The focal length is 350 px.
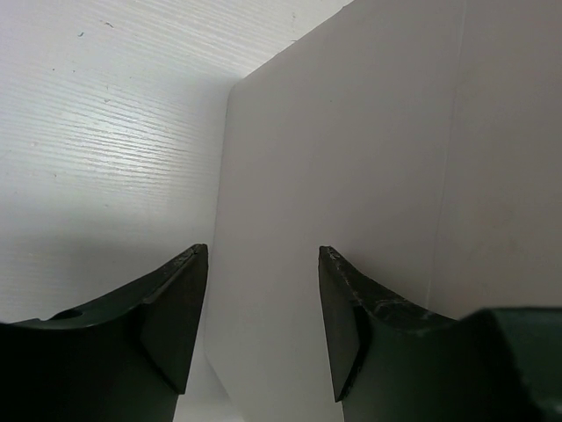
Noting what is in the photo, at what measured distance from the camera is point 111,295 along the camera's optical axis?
0.09 meters

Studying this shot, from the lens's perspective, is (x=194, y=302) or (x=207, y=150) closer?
(x=194, y=302)

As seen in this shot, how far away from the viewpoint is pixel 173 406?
0.10 meters

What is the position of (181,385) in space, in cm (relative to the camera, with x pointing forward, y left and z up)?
(11.1, 3.0, -5.6)

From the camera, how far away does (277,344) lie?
195mm

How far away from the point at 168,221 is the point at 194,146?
2.69 inches

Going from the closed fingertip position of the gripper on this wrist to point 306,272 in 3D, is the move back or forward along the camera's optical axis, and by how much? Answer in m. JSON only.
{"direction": "forward", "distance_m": 0.026}

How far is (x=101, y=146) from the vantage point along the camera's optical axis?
268 millimetres

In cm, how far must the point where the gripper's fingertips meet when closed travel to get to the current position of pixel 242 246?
10.4

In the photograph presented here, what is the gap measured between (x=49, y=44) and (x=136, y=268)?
0.18m

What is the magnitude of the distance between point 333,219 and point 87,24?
24.2cm

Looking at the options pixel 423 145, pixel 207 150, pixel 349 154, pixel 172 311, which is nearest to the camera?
pixel 172 311

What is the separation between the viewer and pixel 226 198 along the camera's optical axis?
0.29 metres

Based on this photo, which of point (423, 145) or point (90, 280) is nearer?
point (423, 145)

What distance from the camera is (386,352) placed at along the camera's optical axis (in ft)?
0.19

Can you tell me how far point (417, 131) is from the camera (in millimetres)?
124

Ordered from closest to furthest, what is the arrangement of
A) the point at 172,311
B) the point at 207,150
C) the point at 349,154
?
the point at 172,311 → the point at 349,154 → the point at 207,150

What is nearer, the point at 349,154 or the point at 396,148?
the point at 396,148

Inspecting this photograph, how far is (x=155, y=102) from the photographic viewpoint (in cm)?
28.3

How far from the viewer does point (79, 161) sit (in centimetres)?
26.2

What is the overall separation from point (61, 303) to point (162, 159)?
137 mm

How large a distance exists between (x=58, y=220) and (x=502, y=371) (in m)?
0.29

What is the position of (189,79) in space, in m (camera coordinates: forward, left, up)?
(0.293, 0.073, 0.115)

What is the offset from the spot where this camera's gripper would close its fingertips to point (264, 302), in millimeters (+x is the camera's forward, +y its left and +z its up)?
(63, 1, -38)

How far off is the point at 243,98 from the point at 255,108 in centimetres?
2.9

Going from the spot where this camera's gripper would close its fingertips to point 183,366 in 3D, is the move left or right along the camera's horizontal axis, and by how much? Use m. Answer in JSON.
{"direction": "left", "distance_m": 0.025}

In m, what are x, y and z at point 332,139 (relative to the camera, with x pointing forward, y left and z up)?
(0.168, -0.028, 0.036)
